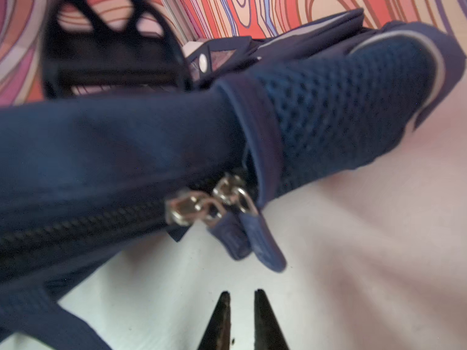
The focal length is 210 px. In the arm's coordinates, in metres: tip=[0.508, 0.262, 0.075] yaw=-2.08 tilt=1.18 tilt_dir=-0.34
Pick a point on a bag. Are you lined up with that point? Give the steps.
Bag: at (85, 173)
Where the gripper would land if lowered vertically: (275, 319)
Offset right in the picture ≈ -0.002 m
Offset up in the picture ≈ 0.008 m
Picture right, in the arm's axes = (cos(yaw), sin(yaw)) = (cos(-2.08), sin(-2.08)) = (-0.487, -0.873)
Picture up, in the arm's axes = (-sin(yaw), cos(yaw)) = (0.873, -0.487)
Move = offset right * picture right + offset up * picture up = -0.002 * (-0.487, -0.873) + 0.008 * (0.873, -0.487) = (0.008, -0.002) m
New position = tip + move = (0.508, 0.262) + (0.008, -0.002) = (0.516, 0.260) m
Length of the move = sqrt(0.008^2 + (-0.002)^2) = 0.008 m
Lined up (within 0.02 m)? 0.008 < 0.02, so yes
